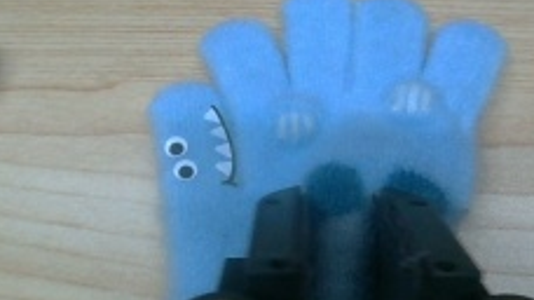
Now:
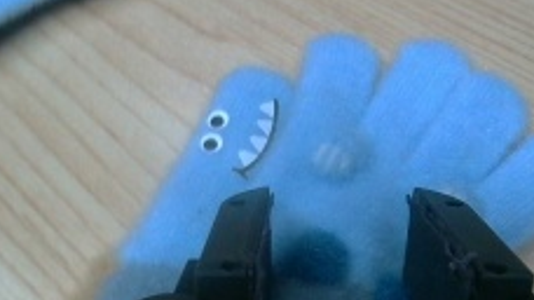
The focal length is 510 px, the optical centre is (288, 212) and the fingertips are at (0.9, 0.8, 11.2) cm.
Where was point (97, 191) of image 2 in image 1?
[97, 281]
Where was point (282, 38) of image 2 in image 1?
[167, 56]
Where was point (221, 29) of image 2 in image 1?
[105, 77]
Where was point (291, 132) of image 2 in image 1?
[244, 125]
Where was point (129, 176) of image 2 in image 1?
[120, 251]
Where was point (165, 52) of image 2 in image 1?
[66, 126]
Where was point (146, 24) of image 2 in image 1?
[28, 111]
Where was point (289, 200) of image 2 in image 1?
[282, 179]
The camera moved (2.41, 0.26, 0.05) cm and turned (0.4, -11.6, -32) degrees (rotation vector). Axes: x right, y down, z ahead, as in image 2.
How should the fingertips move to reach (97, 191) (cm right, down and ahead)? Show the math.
Match in image 1: (97, 281)
Lens distortion: small
Without the rotation = (97, 281) rotated by (-0.4, 11.6, 32) degrees = (195, 202)
Parallax in x = 195 - 97 = 98 px
Pixels from centre = 195 - 288 = -93 px
Depth = (focal length * move right - pixels from centre * move ahead) / parallax = (510 * 2.41 - (-93) * 0.05) / 98 = (1229.1 - (-4.65)) / 98 = 1233.75 / 98 = 12.6 cm
Right of the camera = (x - centre x) * depth / focal length = (97 - 288) * 12.6 / 510 = -4.7 cm
Down from the camera = (y - centre y) * depth / focal length = (191 - 212) * 12.6 / 510 = -0.5 cm
From the fingertips = (right, down, depth) - fingertips = (-4.7, -0.5, 12.6) - (0.9, 0.8, 11.2) = (-5.6, -1.3, 1.4) cm
Between the fingers? no
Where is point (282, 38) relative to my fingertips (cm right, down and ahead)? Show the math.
Match in image 1: (167, 56)
Lens distortion: small
Without the rotation = (167, 56) rotated by (-0.4, 11.6, 32) degrees = (365, 49)
Parallax in x = 365 - 282 = 83 px
Pixels from centre = 365 - 288 = 77 px
Depth = (focal length * move right - pixels from centre * move ahead) / parallax = (510 * 2.41 - 77 * 0.05) / 83 = (1229.1 - 3.85) / 83 = 1225.25 / 83 = 14.8 cm
Right of the camera = (x - centre x) * depth / focal length = (282 - 288) * 14.8 / 510 = -0.2 cm
Down from the camera = (y - centre y) * depth / focal length = (38 - 212) * 14.8 / 510 = -5.0 cm
From the fingertips = (right, down, depth) - fingertips = (-0.2, -5.0, 14.8) - (0.9, 0.8, 11.2) = (-1.1, -5.8, 3.6) cm
Between the fingers? no
